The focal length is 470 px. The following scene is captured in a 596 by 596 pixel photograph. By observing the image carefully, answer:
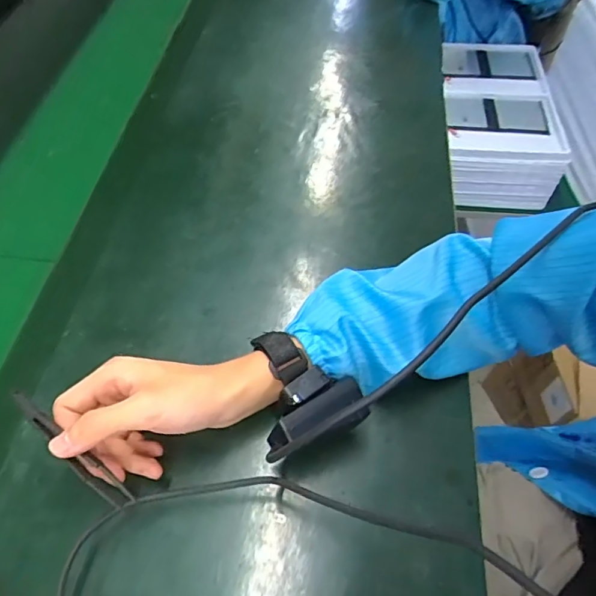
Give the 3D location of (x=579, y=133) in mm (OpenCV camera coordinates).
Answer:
(447, -261, 747)

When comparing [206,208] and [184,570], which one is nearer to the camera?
[184,570]

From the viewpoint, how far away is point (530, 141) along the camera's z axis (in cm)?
73.5

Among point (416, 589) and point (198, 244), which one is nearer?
point (416, 589)

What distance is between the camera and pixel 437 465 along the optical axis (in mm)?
361

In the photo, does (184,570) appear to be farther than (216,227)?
No

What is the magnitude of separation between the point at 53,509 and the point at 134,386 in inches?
4.72

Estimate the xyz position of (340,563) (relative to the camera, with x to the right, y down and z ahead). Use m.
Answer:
(0.029, 0.181, 0.320)

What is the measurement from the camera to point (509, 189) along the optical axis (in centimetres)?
77.9

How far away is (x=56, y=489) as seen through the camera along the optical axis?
1.131 feet

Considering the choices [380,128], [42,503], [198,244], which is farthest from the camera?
[380,128]

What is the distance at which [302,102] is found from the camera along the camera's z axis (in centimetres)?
61.1

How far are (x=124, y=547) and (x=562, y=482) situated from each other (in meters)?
0.440

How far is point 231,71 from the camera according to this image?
65.2 cm

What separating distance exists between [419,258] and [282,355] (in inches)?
5.92

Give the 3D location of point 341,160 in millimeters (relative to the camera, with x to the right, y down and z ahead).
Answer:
(51, -161, 551)

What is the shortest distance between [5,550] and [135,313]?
7.89 inches

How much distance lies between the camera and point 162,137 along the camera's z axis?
1.860ft

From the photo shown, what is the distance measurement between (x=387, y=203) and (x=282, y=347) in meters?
0.253

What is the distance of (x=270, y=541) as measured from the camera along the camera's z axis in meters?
0.327

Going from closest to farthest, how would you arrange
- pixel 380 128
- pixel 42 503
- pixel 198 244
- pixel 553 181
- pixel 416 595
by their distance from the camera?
pixel 416 595 < pixel 42 503 < pixel 198 244 < pixel 380 128 < pixel 553 181

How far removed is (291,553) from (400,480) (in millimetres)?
95

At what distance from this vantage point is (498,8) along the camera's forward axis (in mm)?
922
